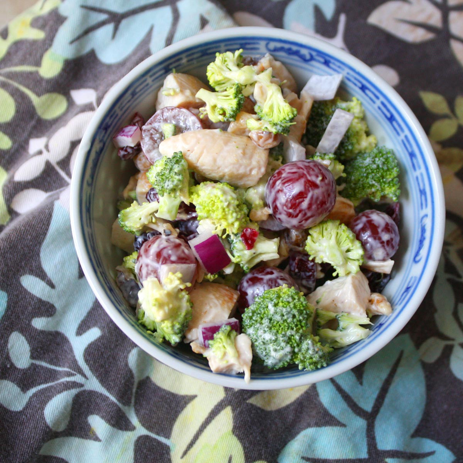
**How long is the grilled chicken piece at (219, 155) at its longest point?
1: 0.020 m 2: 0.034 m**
2

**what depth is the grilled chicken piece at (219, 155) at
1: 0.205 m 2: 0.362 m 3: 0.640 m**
1

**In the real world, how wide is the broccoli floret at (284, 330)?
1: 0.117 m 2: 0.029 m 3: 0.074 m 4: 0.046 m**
2

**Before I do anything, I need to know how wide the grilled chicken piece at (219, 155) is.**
0.016 m.

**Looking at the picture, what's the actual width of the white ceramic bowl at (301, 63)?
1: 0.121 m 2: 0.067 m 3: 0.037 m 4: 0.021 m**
1

